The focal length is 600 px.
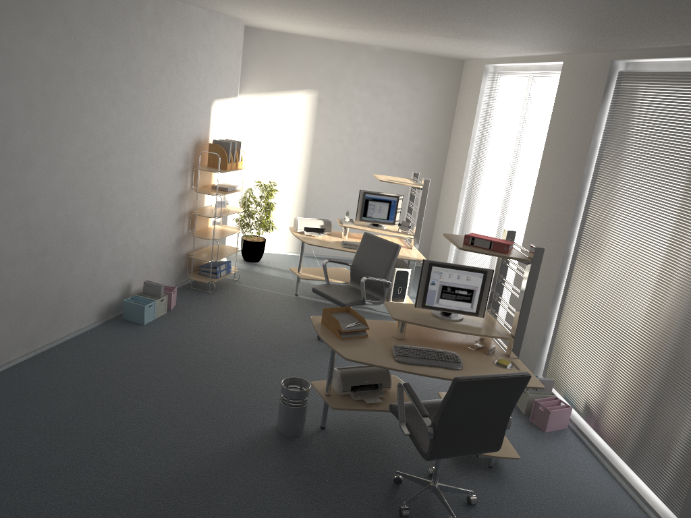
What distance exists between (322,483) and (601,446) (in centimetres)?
226

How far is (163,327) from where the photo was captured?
572cm

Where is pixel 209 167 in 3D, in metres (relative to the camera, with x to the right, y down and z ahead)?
(-1.49, -1.01, 6.58)

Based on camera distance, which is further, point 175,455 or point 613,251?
point 613,251

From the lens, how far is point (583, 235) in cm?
516

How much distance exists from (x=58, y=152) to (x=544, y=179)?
4.31 meters

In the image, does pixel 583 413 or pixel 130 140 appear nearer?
pixel 583 413

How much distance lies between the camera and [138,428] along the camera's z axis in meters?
4.11

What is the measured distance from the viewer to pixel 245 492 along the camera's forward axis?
3634mm

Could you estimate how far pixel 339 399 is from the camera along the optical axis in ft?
14.1

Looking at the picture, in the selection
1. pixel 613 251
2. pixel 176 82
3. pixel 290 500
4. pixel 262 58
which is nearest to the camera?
pixel 290 500

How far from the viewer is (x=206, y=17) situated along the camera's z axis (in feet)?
20.4

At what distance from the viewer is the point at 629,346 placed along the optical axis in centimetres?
444

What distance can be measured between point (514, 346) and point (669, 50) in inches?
92.2

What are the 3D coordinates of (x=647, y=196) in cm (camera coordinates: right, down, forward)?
(222, -46, 439)

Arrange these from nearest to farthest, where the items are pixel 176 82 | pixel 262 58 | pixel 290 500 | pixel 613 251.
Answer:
pixel 290 500, pixel 613 251, pixel 176 82, pixel 262 58

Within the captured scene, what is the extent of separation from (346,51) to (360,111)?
806 millimetres

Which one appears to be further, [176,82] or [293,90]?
[293,90]

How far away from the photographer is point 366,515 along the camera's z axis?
11.8 ft

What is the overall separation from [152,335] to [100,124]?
6.31ft

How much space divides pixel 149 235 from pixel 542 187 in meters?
3.94

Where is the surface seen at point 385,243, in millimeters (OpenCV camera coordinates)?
(393, -149, 5856)

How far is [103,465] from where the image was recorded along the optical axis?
370 cm
